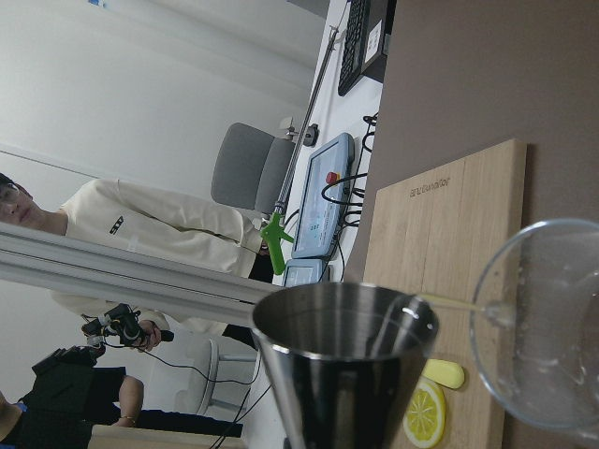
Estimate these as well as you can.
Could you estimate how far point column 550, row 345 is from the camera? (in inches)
About 6.0 in from the camera.
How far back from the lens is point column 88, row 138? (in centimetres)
I'd estimate 239.2 cm.
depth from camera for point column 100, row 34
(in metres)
I'd say 2.465 m.
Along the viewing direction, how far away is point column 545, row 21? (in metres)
Maybe 0.428 m.
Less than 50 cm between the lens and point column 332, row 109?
no
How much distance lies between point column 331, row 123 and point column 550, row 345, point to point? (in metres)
That's roughly 1.115 m.
